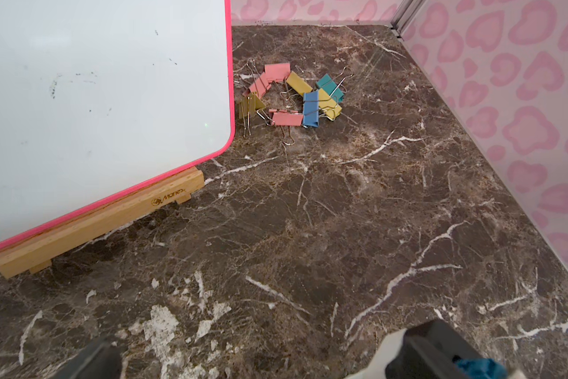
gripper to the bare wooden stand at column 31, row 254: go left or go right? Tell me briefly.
Left!
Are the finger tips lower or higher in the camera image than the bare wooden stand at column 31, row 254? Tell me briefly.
In the camera image, the finger tips appear lower than the bare wooden stand at column 31, row 254.
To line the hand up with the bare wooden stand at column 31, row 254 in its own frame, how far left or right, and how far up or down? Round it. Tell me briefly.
Shift 0.19 meters to the left and 0.07 meters down.
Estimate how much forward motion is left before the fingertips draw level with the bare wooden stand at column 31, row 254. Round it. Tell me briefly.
Looks like 0.14 meters.
